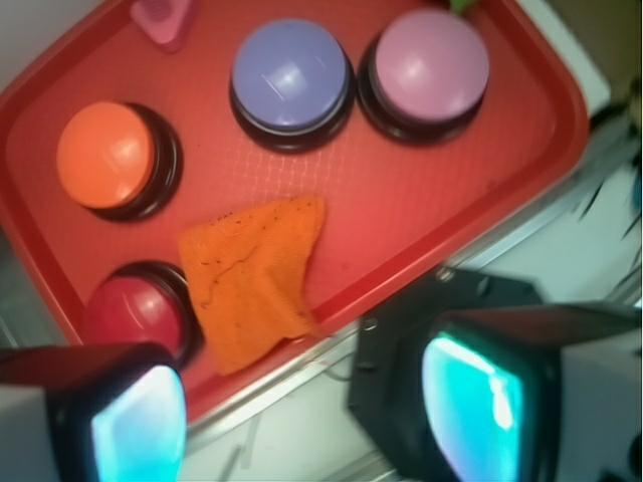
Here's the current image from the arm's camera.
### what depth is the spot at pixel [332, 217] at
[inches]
9.6

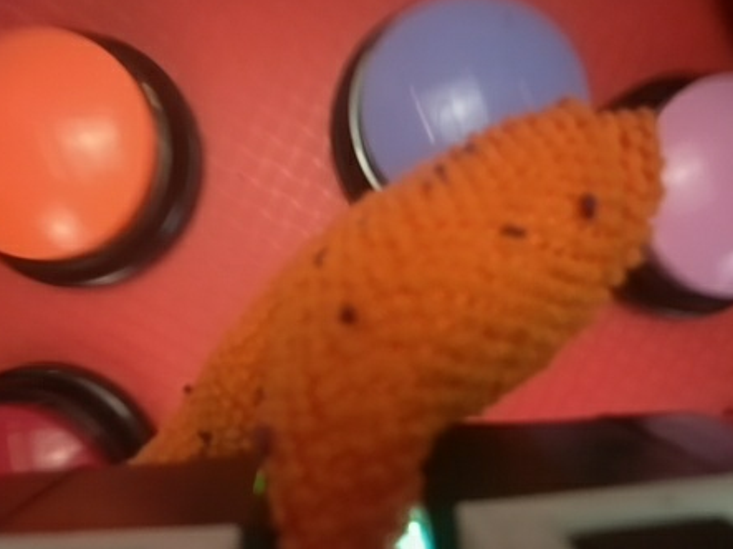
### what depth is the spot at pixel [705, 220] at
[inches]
6.9

